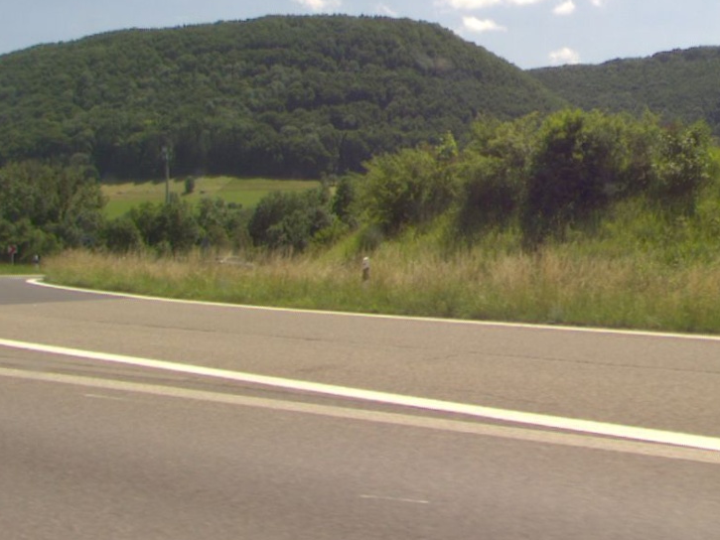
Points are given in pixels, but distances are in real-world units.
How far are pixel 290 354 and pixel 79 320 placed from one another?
23.5 ft

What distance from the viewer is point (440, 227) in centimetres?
3446

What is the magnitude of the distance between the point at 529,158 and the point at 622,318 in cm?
1828

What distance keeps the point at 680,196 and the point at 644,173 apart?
1474mm

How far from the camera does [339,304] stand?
19.8 meters

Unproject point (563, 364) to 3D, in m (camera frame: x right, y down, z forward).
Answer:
(2.29, 1.03, 10.79)

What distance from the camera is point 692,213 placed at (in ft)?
92.4

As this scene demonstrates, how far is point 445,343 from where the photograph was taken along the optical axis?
13.2 meters

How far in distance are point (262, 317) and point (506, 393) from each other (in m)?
9.71

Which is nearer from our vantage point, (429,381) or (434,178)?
(429,381)

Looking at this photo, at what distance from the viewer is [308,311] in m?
19.4

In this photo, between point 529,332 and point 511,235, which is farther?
point 511,235

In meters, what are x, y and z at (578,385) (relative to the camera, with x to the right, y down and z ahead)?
(2.08, 1.06, 9.12)

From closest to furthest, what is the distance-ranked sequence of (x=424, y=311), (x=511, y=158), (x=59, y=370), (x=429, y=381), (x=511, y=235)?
(x=429, y=381)
(x=59, y=370)
(x=424, y=311)
(x=511, y=235)
(x=511, y=158)

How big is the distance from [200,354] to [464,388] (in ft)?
13.9

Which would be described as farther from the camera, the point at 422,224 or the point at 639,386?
the point at 422,224

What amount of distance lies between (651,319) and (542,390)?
6.18 meters

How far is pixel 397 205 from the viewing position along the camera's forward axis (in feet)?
126

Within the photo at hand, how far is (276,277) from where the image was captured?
2231 centimetres

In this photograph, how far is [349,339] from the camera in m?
14.0

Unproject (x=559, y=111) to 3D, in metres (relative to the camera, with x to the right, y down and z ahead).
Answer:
(6.68, -5.08, 31.84)

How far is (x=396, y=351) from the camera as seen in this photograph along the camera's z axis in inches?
484

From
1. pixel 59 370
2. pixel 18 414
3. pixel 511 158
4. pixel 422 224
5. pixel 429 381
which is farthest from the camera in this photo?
pixel 422 224
